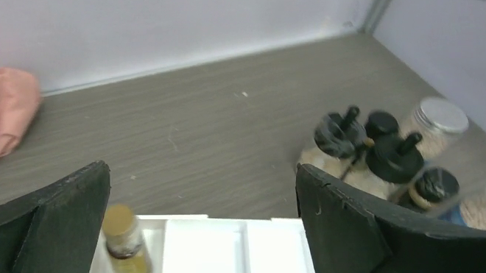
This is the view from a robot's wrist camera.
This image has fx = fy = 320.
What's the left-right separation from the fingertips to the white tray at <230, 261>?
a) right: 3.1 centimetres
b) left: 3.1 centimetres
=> a
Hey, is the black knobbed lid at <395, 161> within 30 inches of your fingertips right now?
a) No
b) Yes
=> b
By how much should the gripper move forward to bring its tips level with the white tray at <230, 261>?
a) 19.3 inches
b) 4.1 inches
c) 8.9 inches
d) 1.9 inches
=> d
